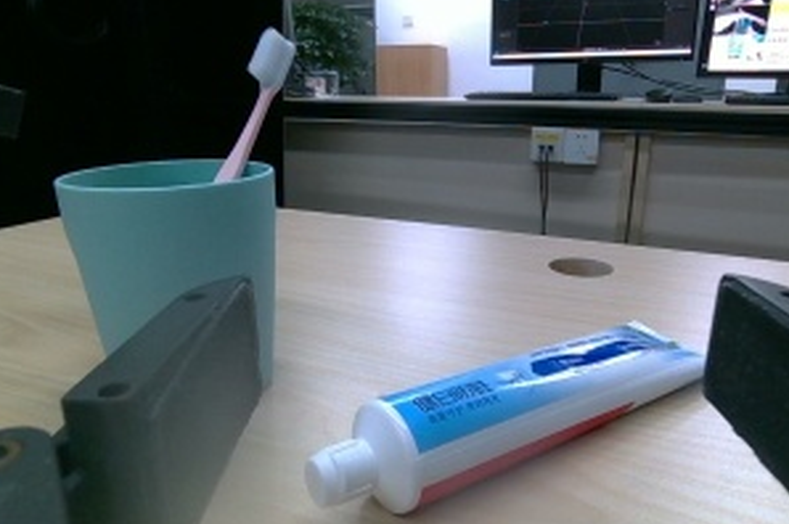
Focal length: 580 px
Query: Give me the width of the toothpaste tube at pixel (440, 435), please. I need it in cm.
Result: Probably around 3.4 centimeters.
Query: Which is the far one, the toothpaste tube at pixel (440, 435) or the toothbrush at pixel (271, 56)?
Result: The toothbrush is further.
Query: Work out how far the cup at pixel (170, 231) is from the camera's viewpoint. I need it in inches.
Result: The cup at pixel (170, 231) sits about 8.4 inches away.
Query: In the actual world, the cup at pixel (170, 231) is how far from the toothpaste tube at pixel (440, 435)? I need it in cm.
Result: About 12.3 centimeters apart.
